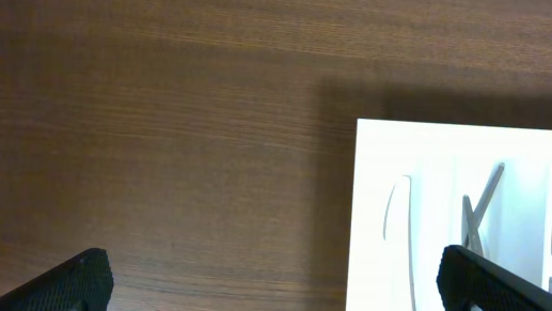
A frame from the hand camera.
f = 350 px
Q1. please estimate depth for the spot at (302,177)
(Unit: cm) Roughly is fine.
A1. 37

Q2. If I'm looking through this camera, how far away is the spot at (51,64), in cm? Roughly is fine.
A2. 37

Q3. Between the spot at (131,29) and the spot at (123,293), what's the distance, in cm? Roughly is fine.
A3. 28

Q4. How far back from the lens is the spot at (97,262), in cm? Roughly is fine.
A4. 9

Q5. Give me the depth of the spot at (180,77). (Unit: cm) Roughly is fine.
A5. 37

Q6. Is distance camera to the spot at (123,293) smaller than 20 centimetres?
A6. No.

